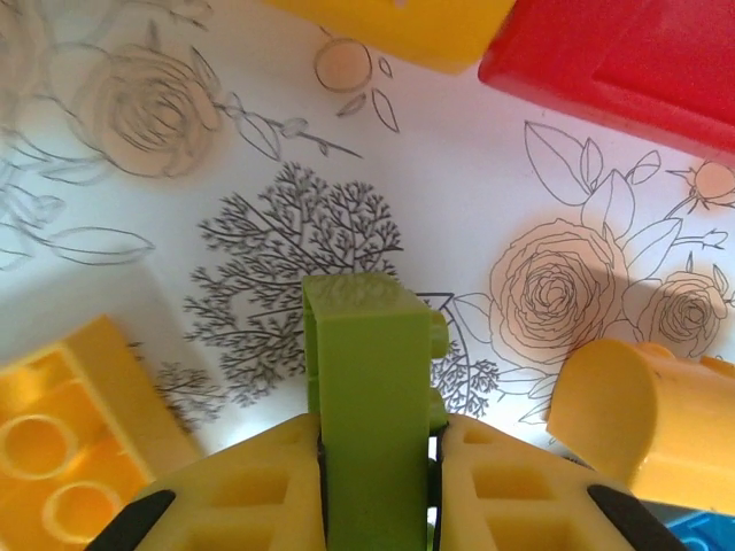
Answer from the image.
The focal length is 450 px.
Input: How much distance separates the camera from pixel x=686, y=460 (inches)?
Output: Seen from the camera, pixel x=686, y=460 lies at a depth of 3.6 inches.
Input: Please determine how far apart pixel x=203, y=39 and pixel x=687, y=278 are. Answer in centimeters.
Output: Pixel x=687, y=278 lies at a distance from pixel x=203, y=39 of about 13.7 centimeters.
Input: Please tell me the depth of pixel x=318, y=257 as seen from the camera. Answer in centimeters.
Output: From where the picture was taken, pixel x=318, y=257 is about 10.6 centimeters away.
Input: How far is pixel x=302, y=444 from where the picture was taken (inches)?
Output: Seen from the camera, pixel x=302, y=444 lies at a depth of 3.0 inches.
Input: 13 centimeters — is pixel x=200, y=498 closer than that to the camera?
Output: Yes.
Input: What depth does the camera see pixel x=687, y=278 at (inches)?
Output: The camera sees pixel x=687, y=278 at a depth of 4.9 inches.
